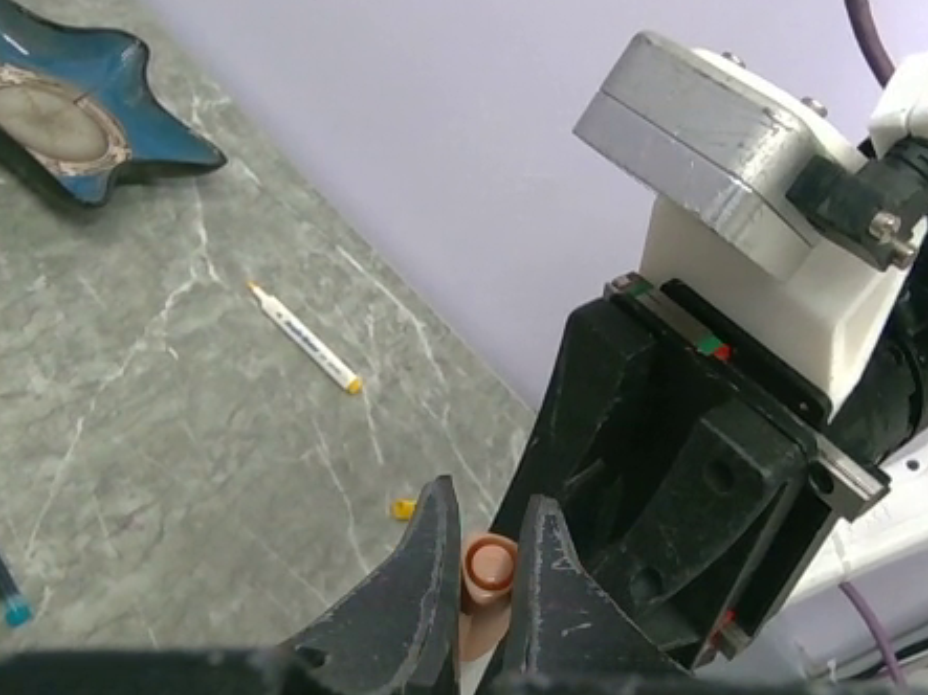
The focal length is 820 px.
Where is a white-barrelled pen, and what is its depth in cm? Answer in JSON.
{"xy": [271, 304], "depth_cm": 60.7}
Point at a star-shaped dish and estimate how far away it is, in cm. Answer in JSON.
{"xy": [51, 97], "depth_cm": 57.7}
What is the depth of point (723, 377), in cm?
17.6
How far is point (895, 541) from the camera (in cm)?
45.8
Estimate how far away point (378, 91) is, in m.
0.74
